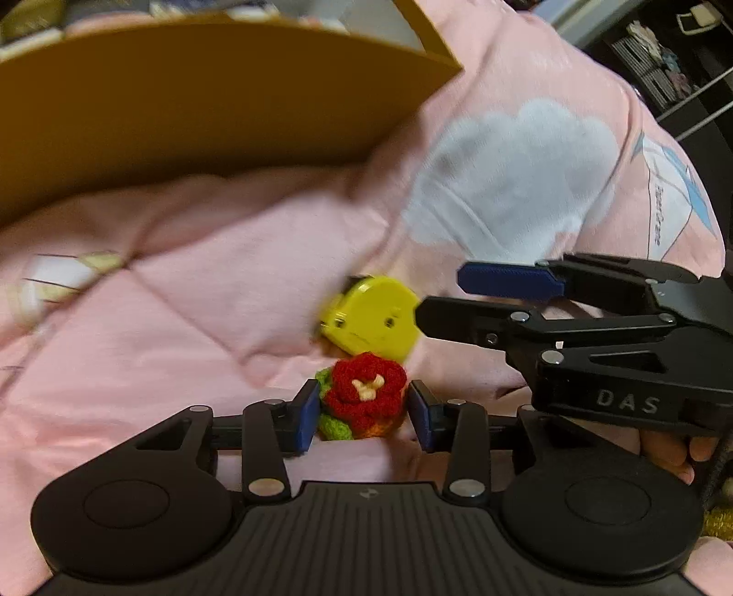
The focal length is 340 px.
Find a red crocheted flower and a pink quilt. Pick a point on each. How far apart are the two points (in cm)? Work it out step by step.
Red crocheted flower: pixel (365, 402), depth ~ 13.4 cm
Pink quilt: pixel (149, 303), depth ~ 13.6 cm
Offset across the image ~ 10.8 cm
Depth offset = 13.6 - 13.4 = 0.2 cm
Total distance = sqrt(offset across the image**2 + depth offset**2) = sqrt(10.8**2 + 0.2**2) = 10.8 cm
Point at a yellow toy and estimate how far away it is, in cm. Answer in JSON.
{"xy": [372, 315], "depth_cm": 18.1}
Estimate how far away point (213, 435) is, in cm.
8.5
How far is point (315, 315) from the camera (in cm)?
17.7
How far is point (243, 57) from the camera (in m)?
0.106
